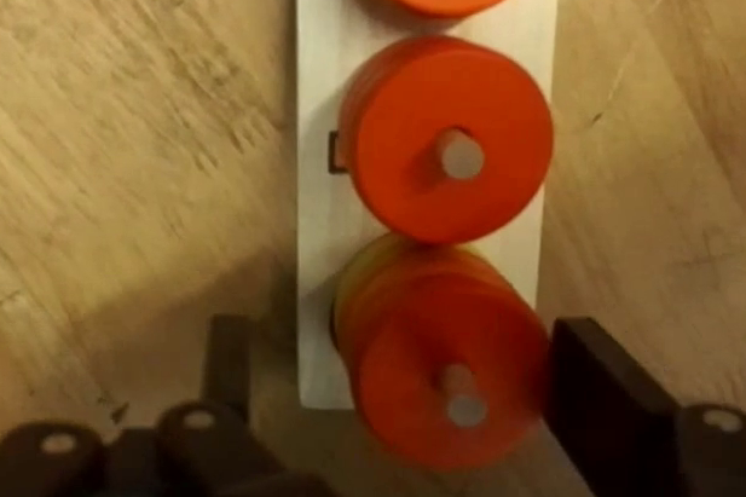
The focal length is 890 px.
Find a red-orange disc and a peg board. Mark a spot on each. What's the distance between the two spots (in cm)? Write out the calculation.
Red-orange disc: at (434, 313), depth: about 15.6 cm
Peg board: at (342, 32), depth: about 18.0 cm
Difference across the image: about 5.7 cm
Depth difference = 18.0 - 15.6 = 2.4 cm
Distance = sqrt(difference across the image^2 + depth difference^2) = sqrt(5.7^2 + 2.4^2) = 6.2 cm
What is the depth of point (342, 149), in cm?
16.7
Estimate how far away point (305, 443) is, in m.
0.220
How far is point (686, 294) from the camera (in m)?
0.207
